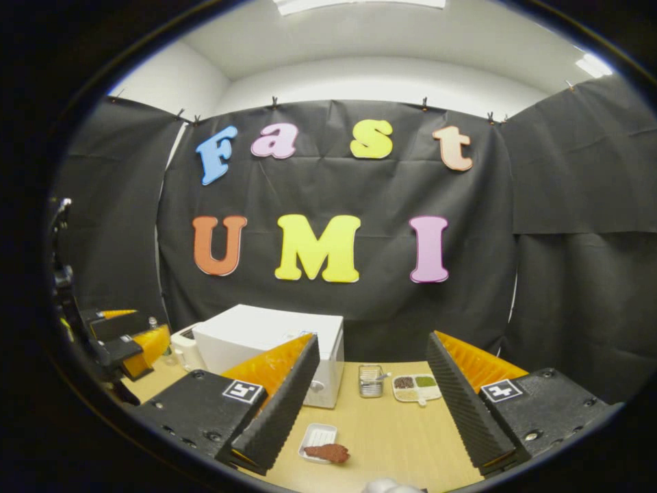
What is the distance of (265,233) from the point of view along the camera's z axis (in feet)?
3.10

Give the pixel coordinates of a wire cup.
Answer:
(371, 381)

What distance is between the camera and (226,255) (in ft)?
3.17

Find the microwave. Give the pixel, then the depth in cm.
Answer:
(269,335), 55.5 cm

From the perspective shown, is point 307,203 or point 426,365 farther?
point 307,203

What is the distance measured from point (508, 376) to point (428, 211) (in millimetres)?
885

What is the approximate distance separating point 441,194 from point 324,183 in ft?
1.70

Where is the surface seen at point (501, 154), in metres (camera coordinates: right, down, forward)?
(0.860, -0.563, 0.767)

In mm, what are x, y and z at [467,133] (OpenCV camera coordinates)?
(676, -675, 813)

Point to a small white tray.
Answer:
(316, 435)

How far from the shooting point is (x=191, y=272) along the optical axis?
3.255 ft

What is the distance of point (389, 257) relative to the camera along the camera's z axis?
867 mm

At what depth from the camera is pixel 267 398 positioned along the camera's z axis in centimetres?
7.0

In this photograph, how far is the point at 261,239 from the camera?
0.95 m

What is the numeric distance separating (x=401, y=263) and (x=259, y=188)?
2.432ft

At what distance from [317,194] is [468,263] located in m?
0.75

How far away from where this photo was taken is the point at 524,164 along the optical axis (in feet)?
2.11

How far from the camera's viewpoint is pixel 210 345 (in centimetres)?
51.1

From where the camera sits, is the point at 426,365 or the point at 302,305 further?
the point at 302,305

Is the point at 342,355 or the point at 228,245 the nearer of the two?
the point at 342,355
